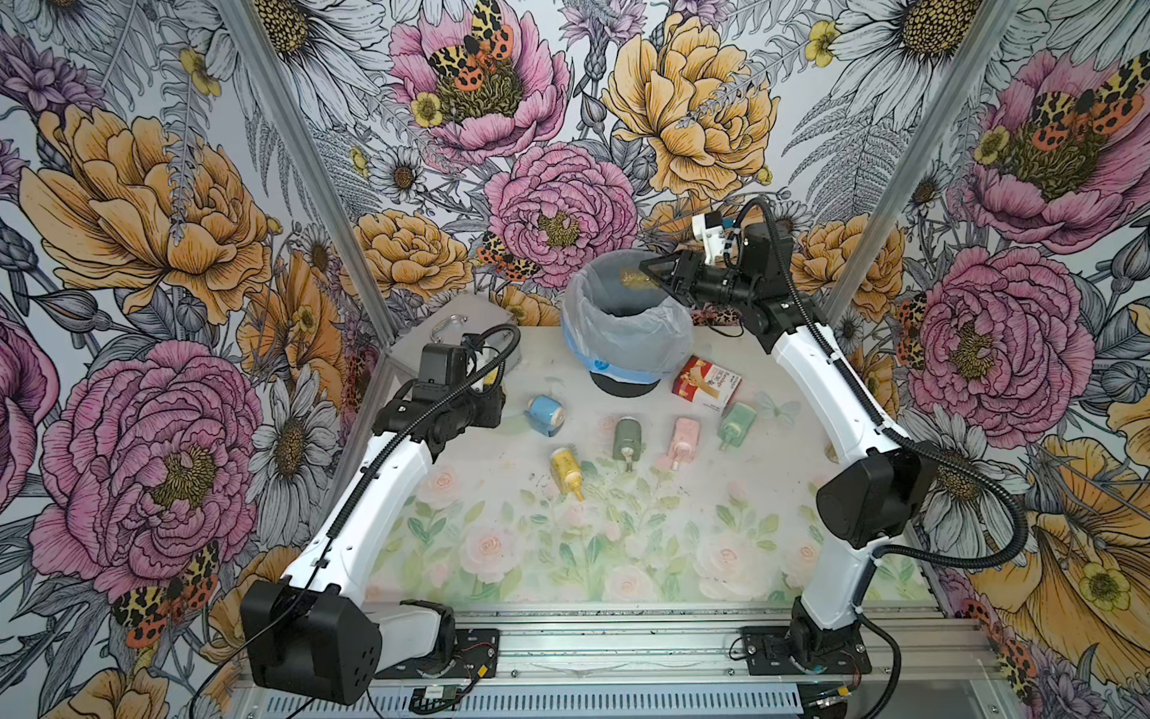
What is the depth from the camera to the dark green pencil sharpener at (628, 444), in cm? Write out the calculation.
Real size ≈ 11.6 cm
Opposite edges: (628, 416), (628, 471)
Size in pixels = 471 − 416 = 55 px
Focal length ≈ 450 px
Depth = focal length × real size / size in pixels = 450 × 11.6 / 55 = 94.9 cm
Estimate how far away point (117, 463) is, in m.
0.55
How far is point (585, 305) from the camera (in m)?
0.92
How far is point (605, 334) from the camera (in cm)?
91.1
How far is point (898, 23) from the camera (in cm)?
75.9
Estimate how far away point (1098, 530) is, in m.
0.60
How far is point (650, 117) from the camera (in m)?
0.87
